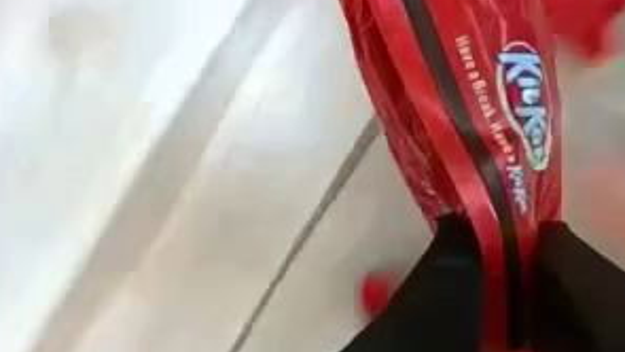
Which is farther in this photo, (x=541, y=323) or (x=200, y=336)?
(x=200, y=336)

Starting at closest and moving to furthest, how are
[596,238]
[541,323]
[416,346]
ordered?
[416,346] < [541,323] < [596,238]

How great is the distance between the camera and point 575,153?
0.184 m

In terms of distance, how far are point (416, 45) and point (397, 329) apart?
41mm

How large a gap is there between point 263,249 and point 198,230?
18 millimetres

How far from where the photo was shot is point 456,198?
9.5 cm

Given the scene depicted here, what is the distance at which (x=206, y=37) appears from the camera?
7.35 inches

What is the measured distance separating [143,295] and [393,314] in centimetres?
13.3

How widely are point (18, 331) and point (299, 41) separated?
0.342 feet

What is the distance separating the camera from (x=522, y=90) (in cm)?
9.6

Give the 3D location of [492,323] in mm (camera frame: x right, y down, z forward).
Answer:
(25, 20, 92)

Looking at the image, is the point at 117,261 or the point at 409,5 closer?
the point at 409,5

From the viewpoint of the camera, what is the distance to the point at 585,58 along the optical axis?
18.0 cm

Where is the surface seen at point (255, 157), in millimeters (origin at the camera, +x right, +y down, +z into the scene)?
(-14, -5, 189)

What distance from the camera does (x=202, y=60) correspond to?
7.38 inches

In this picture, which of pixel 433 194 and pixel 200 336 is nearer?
pixel 433 194

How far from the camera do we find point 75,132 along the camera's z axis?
19.1 cm

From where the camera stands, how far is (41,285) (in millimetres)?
196

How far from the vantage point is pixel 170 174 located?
0.191m

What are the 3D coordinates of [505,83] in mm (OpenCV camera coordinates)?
(27, -13, 95)

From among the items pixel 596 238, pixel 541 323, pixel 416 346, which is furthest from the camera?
pixel 596 238

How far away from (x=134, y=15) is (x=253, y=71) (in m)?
0.033

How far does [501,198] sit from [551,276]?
0.048ft
